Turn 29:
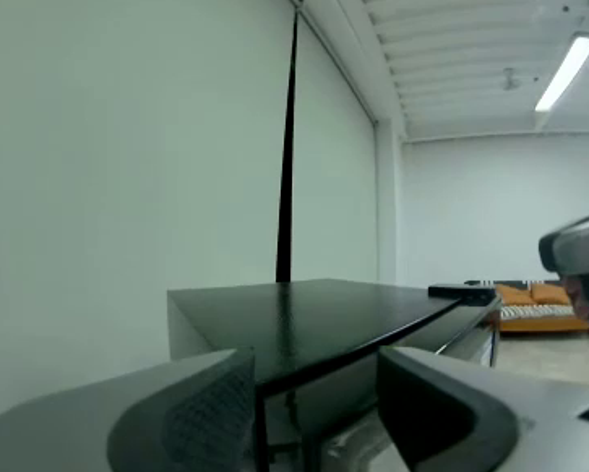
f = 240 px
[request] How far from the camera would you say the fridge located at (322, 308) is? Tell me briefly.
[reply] The camera is 29.8 centimetres from the fridge located at (322, 308).
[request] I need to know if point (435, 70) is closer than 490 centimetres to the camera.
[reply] yes
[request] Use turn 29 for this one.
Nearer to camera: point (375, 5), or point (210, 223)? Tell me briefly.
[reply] Point (210, 223).
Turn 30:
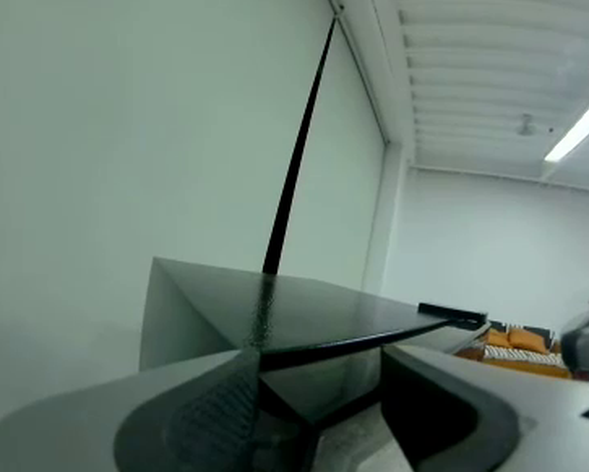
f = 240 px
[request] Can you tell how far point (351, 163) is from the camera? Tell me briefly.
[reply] About 178.7 centimetres from the camera.
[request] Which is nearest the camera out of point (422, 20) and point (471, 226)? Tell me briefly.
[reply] That would be point (422, 20).
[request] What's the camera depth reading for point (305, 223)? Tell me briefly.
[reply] Roughly 128.6 centimetres.
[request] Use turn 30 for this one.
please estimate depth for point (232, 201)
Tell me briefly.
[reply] It's roughly 84.6 centimetres from the lens.
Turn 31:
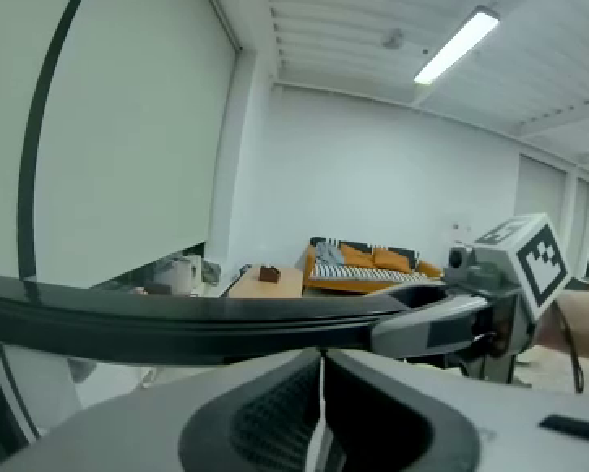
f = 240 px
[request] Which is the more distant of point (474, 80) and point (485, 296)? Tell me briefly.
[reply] point (474, 80)
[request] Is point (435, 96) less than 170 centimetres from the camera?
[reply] no
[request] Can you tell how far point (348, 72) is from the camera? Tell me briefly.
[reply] I'd say 289.0 centimetres.
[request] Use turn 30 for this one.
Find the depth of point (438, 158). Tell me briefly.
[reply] Around 326.8 centimetres.
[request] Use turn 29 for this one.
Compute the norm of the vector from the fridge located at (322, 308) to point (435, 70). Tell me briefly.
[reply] Around 287.7 centimetres.
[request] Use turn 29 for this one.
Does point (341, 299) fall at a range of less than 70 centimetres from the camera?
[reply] yes
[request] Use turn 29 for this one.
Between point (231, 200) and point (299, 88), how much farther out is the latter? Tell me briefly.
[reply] It's 35.7 centimetres deeper.
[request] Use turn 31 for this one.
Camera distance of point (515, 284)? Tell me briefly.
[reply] Roughly 14.5 centimetres from the viewpoint.
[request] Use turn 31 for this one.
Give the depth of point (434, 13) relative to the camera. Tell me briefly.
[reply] 144.4 centimetres.
